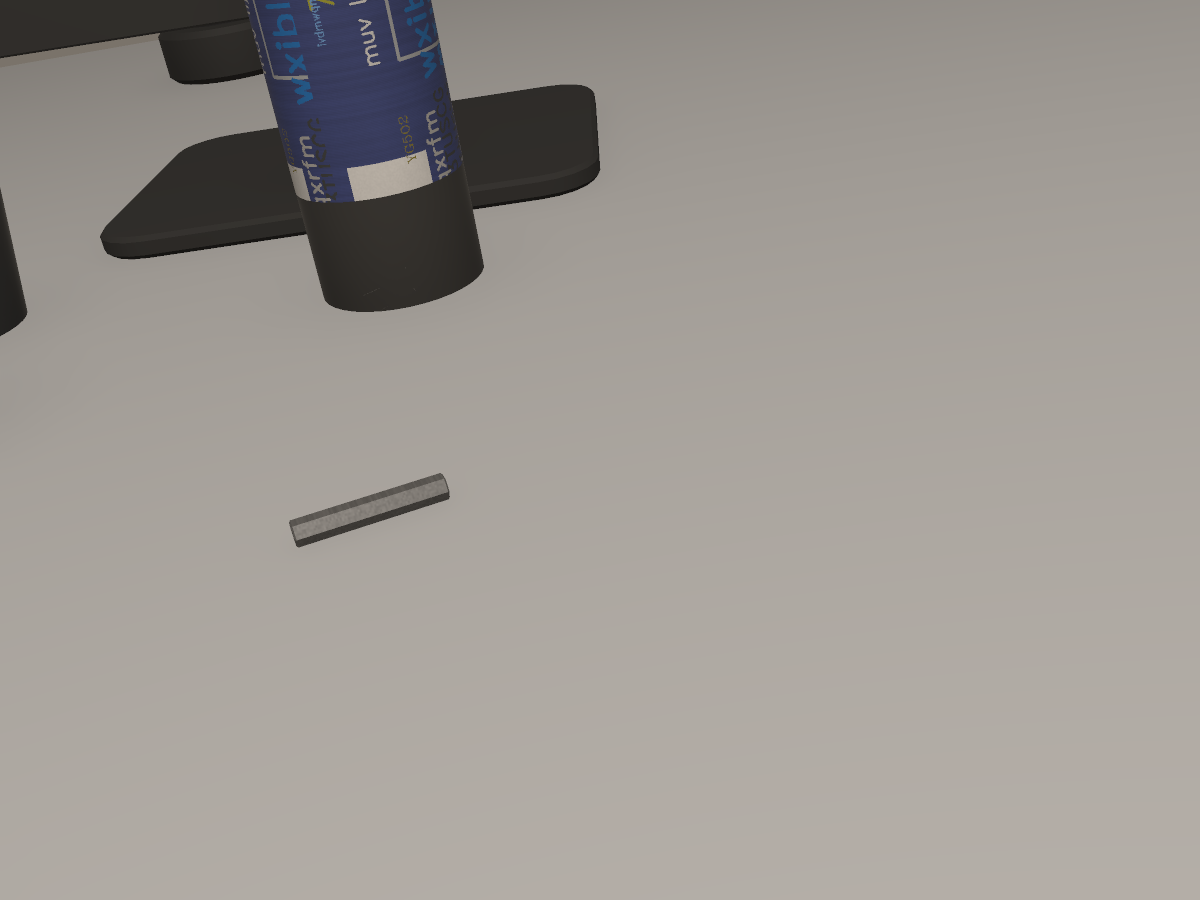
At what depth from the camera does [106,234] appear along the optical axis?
550 millimetres

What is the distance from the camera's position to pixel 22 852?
9.17 inches

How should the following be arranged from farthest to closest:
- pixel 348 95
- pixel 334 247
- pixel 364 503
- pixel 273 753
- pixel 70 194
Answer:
pixel 70 194 → pixel 334 247 → pixel 348 95 → pixel 364 503 → pixel 273 753

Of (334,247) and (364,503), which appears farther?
(334,247)

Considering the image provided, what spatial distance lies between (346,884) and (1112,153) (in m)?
0.400

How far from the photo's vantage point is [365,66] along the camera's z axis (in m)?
0.410

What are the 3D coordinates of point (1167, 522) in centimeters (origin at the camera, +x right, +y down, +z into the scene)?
(12.0, 1.5, 27.0)

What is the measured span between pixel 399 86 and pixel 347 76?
0.056 ft

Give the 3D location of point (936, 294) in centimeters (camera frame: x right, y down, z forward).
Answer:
(10.3, -4.7, 39.1)

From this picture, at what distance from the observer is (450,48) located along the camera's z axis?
868mm

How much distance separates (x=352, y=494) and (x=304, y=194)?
0.149 metres

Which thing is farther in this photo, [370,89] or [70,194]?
[70,194]

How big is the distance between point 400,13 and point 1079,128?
0.906 ft

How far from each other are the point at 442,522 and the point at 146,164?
47.0 centimetres

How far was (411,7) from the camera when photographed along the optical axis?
41.4 centimetres

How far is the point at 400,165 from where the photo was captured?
42.7 centimetres

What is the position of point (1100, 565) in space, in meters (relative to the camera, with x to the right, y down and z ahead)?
(0.102, 0.023, 0.261)

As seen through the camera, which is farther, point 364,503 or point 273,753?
point 364,503

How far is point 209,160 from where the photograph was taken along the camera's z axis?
642 millimetres

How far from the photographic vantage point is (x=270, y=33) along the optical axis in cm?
41.0

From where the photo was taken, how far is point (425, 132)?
0.429 meters

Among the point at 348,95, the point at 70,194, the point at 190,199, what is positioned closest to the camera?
the point at 348,95

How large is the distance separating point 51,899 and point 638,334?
0.235 m
